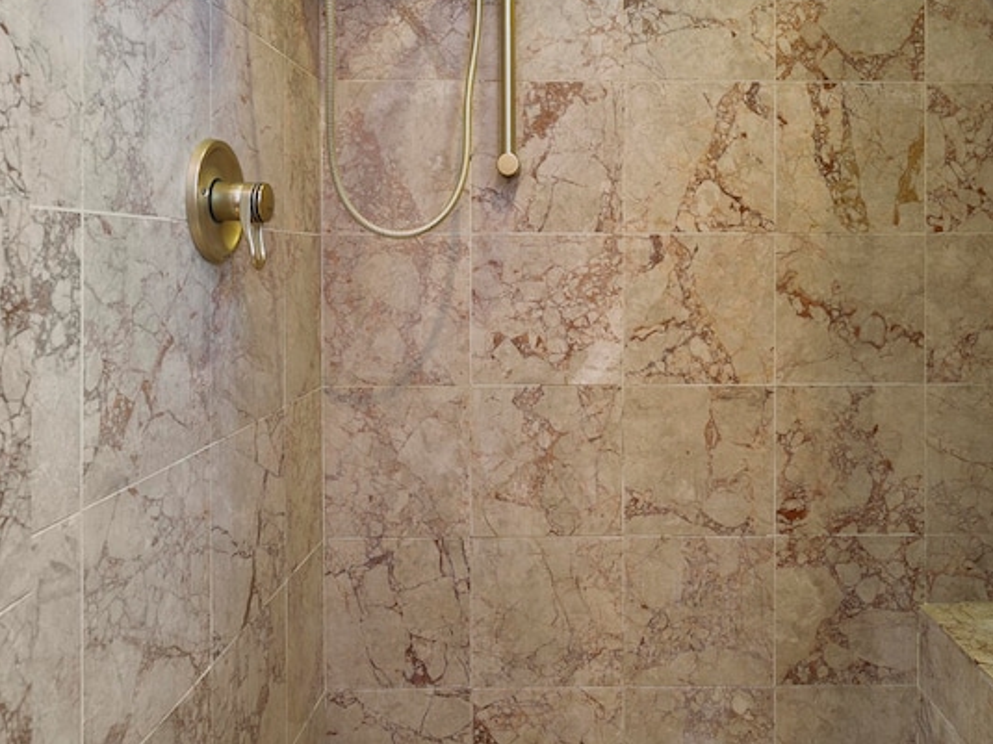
Question: Could you tell me how long the shower control handle at (x=225, y=205) is in the real world, in feet?
Answer: ~0.6 ft

